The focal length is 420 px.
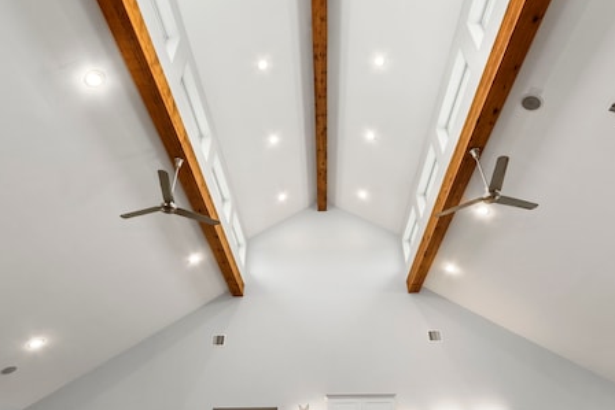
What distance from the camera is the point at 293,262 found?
8.17 m

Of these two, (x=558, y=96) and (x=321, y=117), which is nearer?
(x=558, y=96)

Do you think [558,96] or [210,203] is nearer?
[558,96]

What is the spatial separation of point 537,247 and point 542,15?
309 cm

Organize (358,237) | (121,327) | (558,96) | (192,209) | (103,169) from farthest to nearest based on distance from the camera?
(358,237) → (121,327) → (192,209) → (103,169) → (558,96)

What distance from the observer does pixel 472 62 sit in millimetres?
4171

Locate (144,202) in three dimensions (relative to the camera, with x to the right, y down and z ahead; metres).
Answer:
(-1.92, -0.04, 4.94)

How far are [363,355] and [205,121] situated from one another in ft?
14.9

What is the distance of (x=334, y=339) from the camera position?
7.25 meters

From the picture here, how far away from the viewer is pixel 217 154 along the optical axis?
628cm

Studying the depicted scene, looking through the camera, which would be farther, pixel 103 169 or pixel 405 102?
pixel 405 102

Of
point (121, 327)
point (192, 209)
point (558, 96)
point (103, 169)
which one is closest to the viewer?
point (558, 96)

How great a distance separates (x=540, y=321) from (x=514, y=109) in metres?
4.03

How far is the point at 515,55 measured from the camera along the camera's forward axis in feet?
10.9

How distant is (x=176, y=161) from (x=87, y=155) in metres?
0.90

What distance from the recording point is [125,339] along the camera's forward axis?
7006 millimetres

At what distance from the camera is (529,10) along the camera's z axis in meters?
2.98

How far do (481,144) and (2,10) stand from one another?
4153 millimetres

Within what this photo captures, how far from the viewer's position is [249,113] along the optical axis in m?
5.91

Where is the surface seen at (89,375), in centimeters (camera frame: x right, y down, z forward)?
(-362, 282, 704)

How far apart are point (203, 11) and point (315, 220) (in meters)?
5.10

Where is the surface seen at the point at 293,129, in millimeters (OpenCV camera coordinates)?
(-231, -1206, 6619)

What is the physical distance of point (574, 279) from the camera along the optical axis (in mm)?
5253
